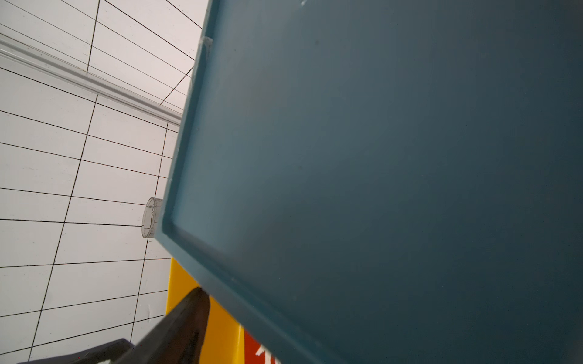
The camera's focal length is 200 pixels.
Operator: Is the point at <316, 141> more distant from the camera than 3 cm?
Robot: yes
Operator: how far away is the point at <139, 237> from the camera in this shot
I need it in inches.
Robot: 22.0 in
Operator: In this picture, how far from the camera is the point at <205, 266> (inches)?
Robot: 3.1 in
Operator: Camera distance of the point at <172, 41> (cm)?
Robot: 40.5 cm
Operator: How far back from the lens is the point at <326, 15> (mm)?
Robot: 67 mm
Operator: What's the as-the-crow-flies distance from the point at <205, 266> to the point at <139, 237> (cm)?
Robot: 61.2 cm
